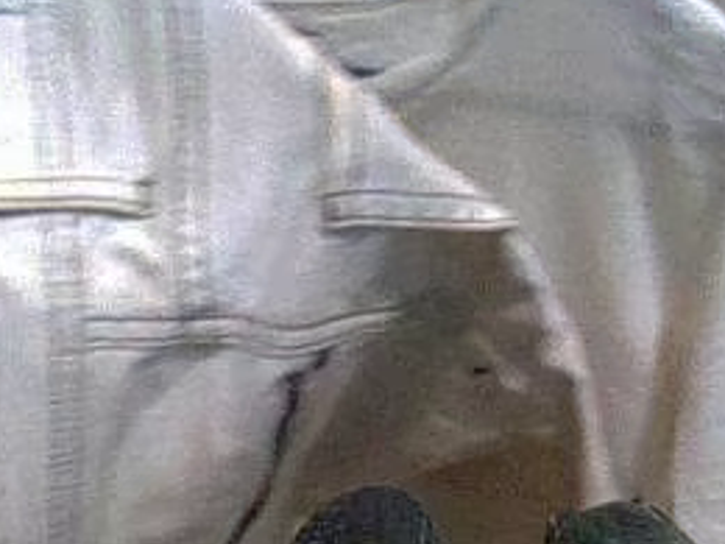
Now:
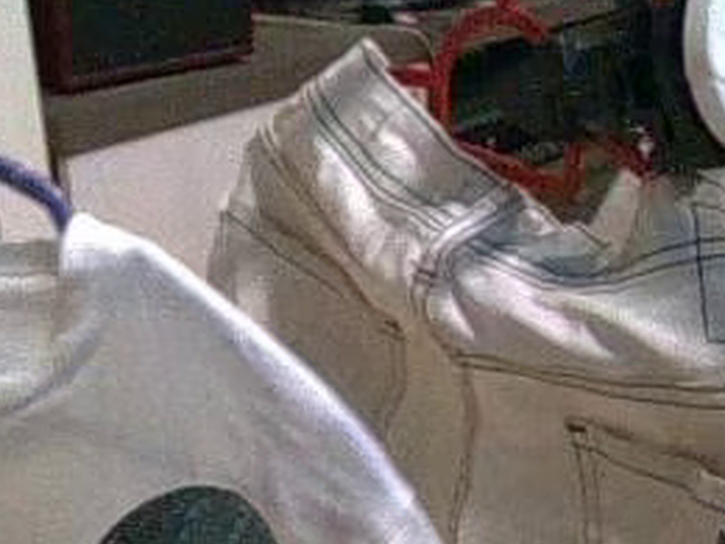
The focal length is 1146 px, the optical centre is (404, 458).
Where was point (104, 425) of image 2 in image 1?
[502, 85]
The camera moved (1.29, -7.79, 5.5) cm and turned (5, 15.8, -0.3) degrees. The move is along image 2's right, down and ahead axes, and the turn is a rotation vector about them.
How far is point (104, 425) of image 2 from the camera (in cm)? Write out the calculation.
Same point in image 1: (502, 85)
Lens distortion: small
Corrected for the turn = (502, 85) rotated by (-5, -15.8, 0.3) degrees = (186, 189)
Parallax in y = 189 - 425 = -236 px
Pixels from centre = 189 - 458 = -269 px
Depth = (focal length * move down - pixels from centre * move ahead) / parallax = (1146 * (-7.79) - (-269) * 5.5) / (-236) = (-8927.34 - (-1479.5)) / (-236) = -7447.84 / (-236) = 31.6 cm
